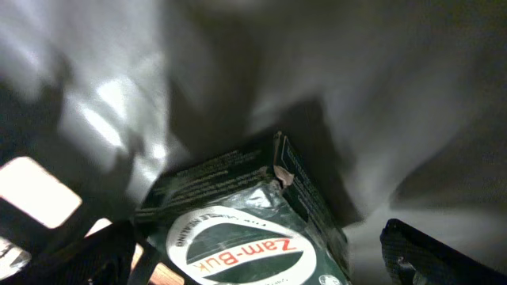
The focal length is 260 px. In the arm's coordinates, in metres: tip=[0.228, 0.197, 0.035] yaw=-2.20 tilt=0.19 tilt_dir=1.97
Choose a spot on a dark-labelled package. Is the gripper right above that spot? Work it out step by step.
Dark-labelled package: at (234, 217)
Going straight down, the gripper lands at: (252, 233)
Offset right in the picture ≈ -0.006 m
Offset up in the picture ≈ 0.014 m
Picture right, in the arm's axes = (cos(yaw), sin(yaw)) = (cos(-2.20), sin(-2.20)) = (-0.589, -0.808)
Picture up, in the arm's axes = (-sin(yaw), cos(yaw)) = (0.808, -0.589)
Move = offset right · picture right + offset up · picture up = -0.006 · (-0.589, -0.808) + 0.014 · (0.808, -0.589) = (0.015, -0.003) m
Target = tip + move = (0.228, 0.197) + (0.015, -0.003) = (0.243, 0.194) m
Distance to move = √(0.015² + (-0.003)²) = 0.015 m
Lined up (within 0.02 m)? 0.015 < 0.02, so yes
